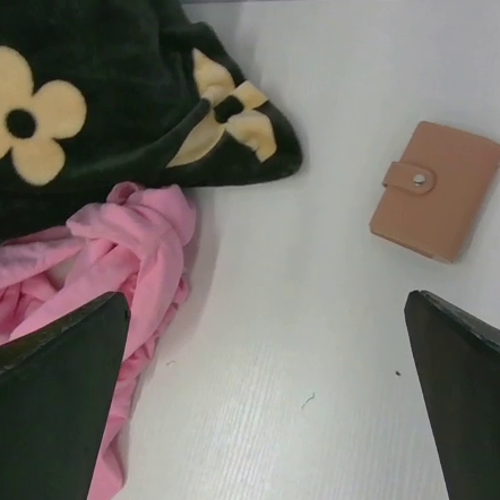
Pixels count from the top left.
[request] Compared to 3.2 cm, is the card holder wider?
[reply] Yes
